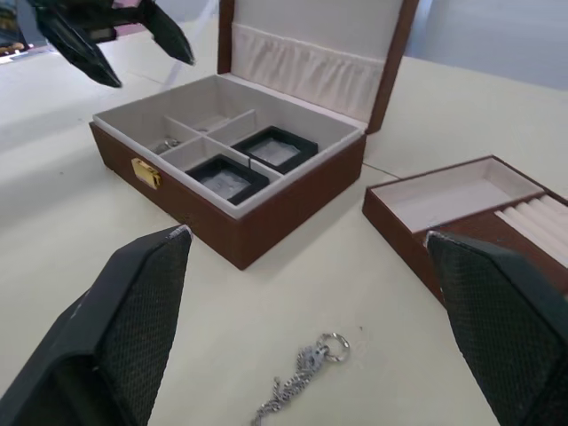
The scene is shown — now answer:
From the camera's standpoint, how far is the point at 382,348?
22.0 centimetres

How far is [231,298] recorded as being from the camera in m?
0.250

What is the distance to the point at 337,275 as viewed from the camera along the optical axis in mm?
266

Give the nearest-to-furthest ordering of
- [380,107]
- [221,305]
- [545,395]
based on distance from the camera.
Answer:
[545,395] → [221,305] → [380,107]

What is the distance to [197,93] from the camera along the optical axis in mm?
420

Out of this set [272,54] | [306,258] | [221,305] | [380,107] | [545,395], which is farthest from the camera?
[272,54]

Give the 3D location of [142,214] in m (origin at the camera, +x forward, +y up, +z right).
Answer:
(0.320, -0.004, -0.131)

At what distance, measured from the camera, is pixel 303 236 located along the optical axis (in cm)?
29.8

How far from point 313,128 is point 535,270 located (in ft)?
1.020

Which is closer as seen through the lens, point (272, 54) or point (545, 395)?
point (545, 395)

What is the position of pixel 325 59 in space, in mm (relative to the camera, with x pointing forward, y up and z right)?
(354, 154, 43)

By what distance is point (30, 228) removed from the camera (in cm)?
30.3

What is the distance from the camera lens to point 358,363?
0.213 m

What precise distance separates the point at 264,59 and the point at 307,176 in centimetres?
19.8

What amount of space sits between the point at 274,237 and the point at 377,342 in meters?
0.110

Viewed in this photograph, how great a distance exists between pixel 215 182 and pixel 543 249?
277 mm

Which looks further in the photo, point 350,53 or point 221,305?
point 350,53

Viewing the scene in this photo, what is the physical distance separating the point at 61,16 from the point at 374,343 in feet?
1.072

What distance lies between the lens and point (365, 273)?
267 mm

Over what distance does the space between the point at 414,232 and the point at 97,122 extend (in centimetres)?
31.2

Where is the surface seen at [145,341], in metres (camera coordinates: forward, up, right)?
(0.070, -0.027, -0.028)

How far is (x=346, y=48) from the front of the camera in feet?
1.106

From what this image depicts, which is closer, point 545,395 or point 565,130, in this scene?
point 545,395
